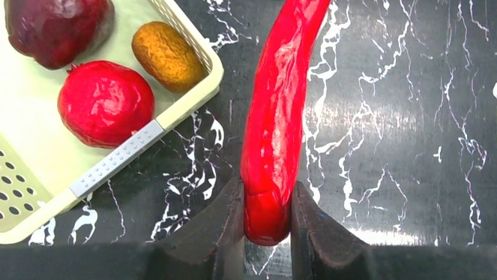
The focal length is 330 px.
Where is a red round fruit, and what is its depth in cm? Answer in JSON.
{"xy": [105, 96], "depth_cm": 24.9}
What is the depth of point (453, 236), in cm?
32.8
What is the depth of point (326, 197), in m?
0.323
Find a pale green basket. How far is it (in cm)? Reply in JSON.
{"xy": [32, 171], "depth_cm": 30.3}
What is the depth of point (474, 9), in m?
0.339
